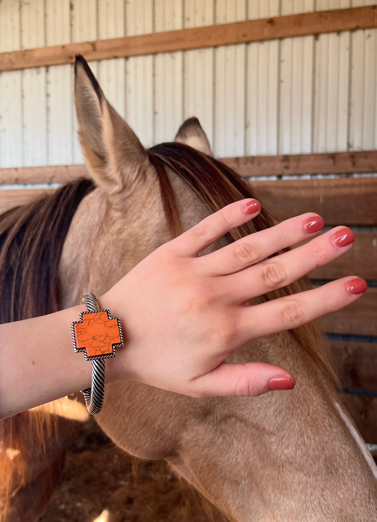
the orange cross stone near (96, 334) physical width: 3 cm
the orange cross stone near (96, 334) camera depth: 32 cm
